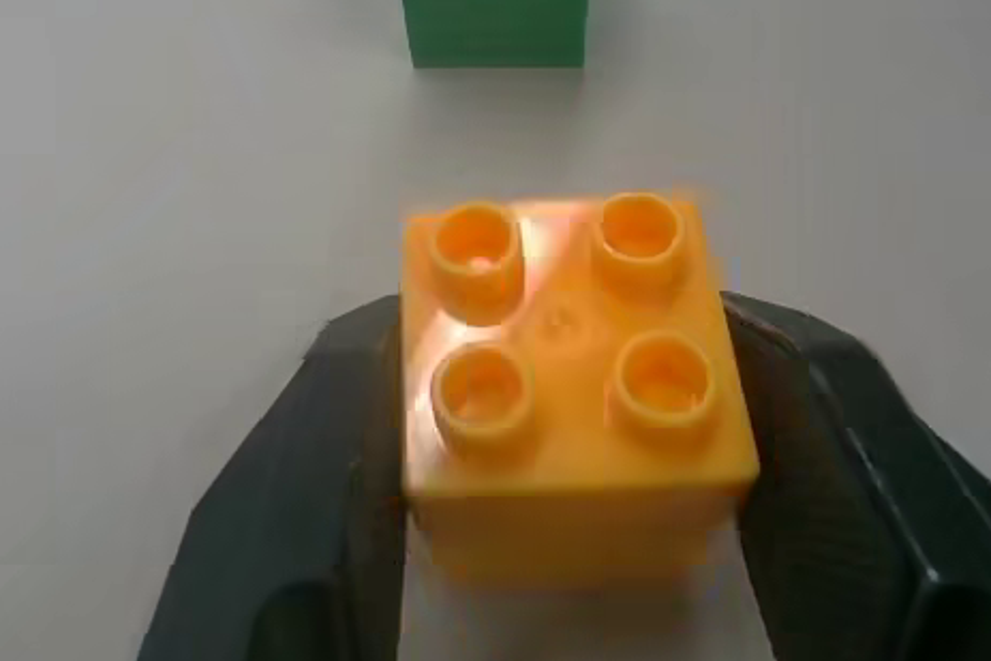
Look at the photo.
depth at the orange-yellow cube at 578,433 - 76 millimetres
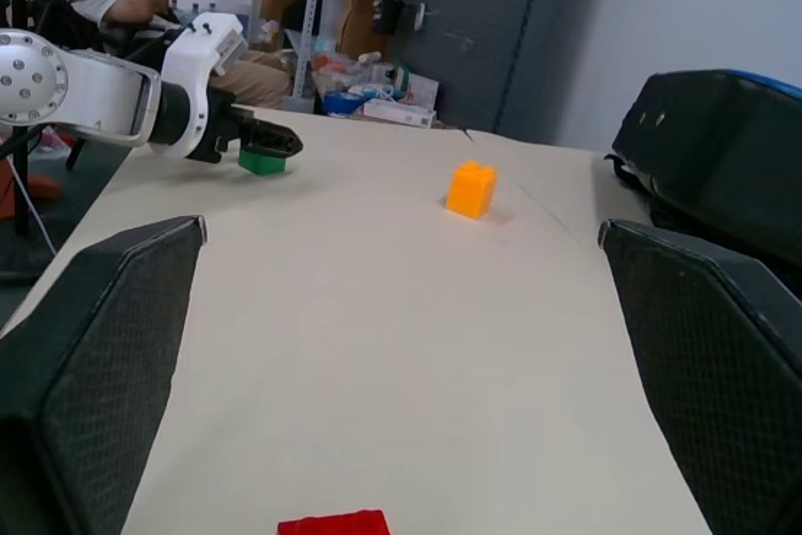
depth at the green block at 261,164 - 520 millimetres
